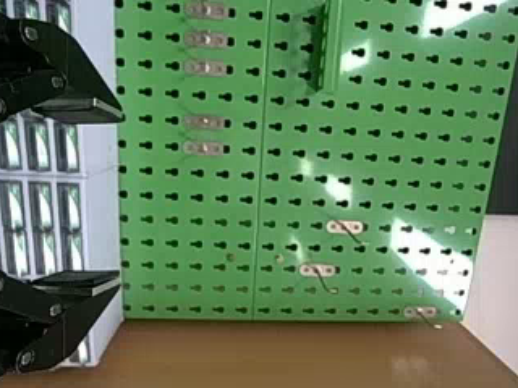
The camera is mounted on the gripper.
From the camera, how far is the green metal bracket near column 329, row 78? 64.4 centimetres.
